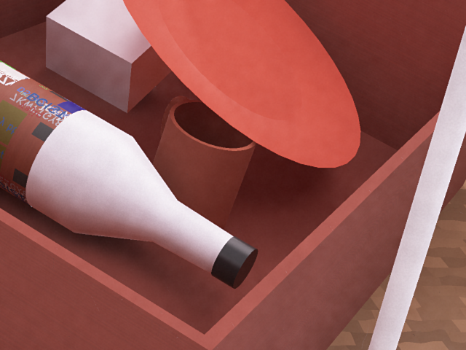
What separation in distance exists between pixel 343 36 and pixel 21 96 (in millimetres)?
370

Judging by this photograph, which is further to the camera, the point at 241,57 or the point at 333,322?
the point at 241,57

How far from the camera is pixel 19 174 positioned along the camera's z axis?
29.23 inches

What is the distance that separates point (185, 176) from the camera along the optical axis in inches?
30.96

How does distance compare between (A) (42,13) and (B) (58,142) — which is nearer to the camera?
(B) (58,142)

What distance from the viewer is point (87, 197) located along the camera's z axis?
28.66 inches

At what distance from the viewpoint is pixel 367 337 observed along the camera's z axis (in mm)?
781

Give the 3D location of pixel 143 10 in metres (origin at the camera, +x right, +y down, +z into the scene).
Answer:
(-0.065, -0.119, 0.811)

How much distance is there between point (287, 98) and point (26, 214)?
246 mm

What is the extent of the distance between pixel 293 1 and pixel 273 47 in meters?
0.10

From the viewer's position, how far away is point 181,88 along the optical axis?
1.00 metres

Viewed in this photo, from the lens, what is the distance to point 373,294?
829 mm

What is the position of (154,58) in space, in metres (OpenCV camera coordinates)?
(-0.065, -0.096, 0.928)

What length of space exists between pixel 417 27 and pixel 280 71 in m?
0.14

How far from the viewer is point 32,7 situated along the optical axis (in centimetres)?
99.6

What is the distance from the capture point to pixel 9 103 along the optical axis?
749 mm

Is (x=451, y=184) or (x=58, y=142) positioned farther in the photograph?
(x=451, y=184)
